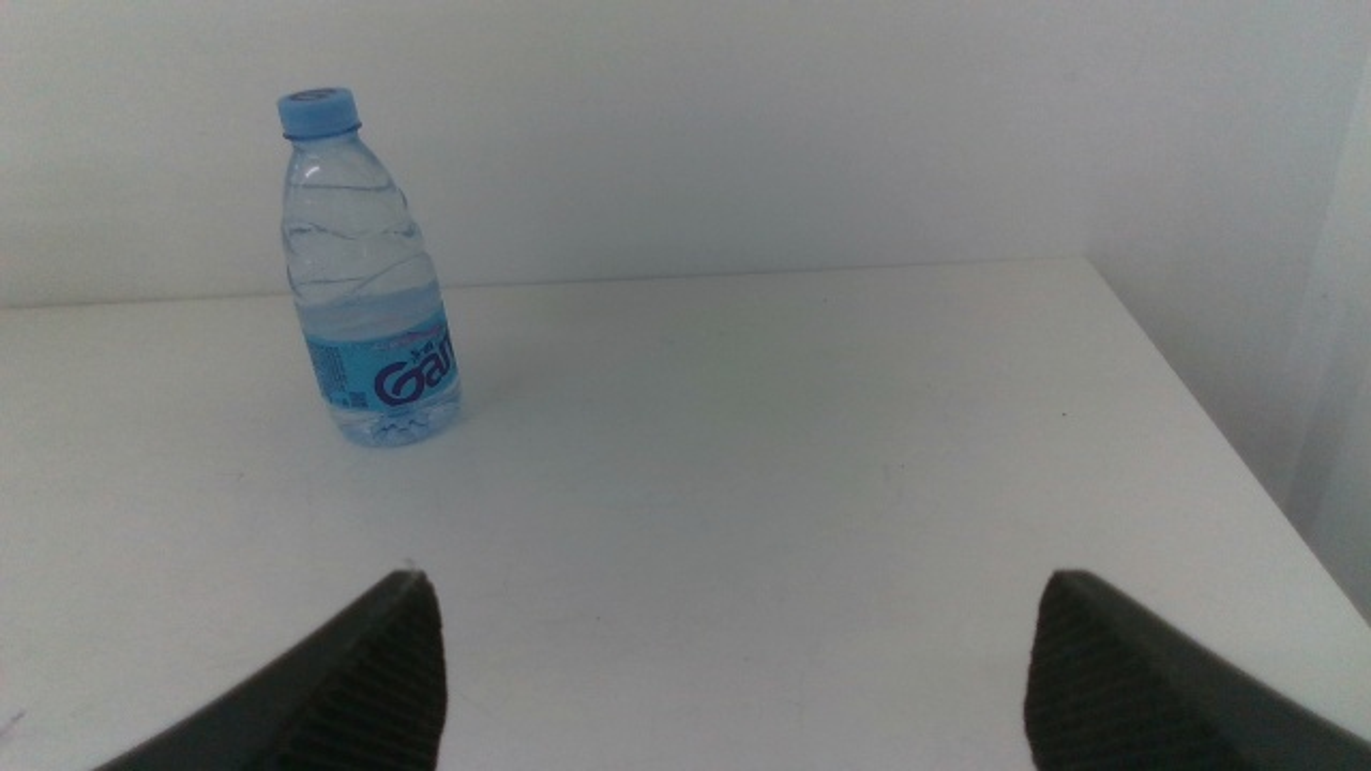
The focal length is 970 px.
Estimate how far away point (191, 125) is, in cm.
61.5
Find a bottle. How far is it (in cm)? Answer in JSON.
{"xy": [358, 266], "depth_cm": 43.9}
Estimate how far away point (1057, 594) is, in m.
0.11
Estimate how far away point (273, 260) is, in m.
0.66
